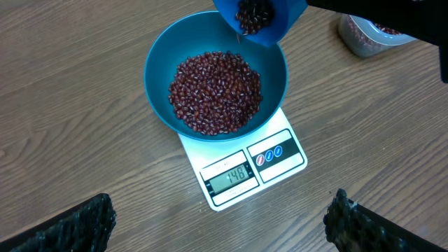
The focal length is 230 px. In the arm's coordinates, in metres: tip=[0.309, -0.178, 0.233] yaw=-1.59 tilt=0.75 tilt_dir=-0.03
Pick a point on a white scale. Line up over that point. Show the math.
White scale: at (240, 165)
Going straight down, the gripper lands at: (221, 199)
Offset right in the image ≈ 0.026 m
Offset up in the image ≈ 0.046 m
Image right, in the arm's axes = (cos(yaw), sin(yaw)) = (cos(-1.59), sin(-1.59)) = (-0.019, -1.000)
Image up, in the arm's axes = (-sin(yaw), cos(yaw)) = (1.000, -0.019)
Move = offset right × image right + offset up × image up = 0.026 × (-0.019, -1.000) + 0.046 × (1.000, -0.019) = (0.046, -0.027) m
New position = tip + move = (0.309, -0.178) + (0.046, -0.027) = (0.355, -0.205) m
Distance to move = √(0.046² + (-0.027)²) = 0.053 m
Lined up before moving (within 0.02 m)? 0.053 ≥ 0.02, so no
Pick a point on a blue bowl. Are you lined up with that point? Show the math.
Blue bowl: at (201, 33)
Going straight down, the gripper lands at: (221, 199)
Offset right in the image ≈ -0.031 m
Offset up in the image ≈ 0.216 m
Image right, in the arm's axes = (cos(yaw), sin(yaw)) = (cos(-1.59), sin(-1.59)) = (-0.019, -1.000)
Image up, in the arm's axes = (-sin(yaw), cos(yaw)) = (1.000, -0.019)
Move = offset right × image right + offset up × image up = -0.031 × (-0.019, -1.000) + 0.216 × (1.000, -0.019) = (0.217, 0.027) m
New position = tip + move = (0.309, -0.178) + (0.217, 0.027) = (0.526, -0.151) m
Distance to move = √(0.217² + 0.027²) = 0.219 m
Lined up (within 0.02 m)? 0.219 ≥ 0.02, so no
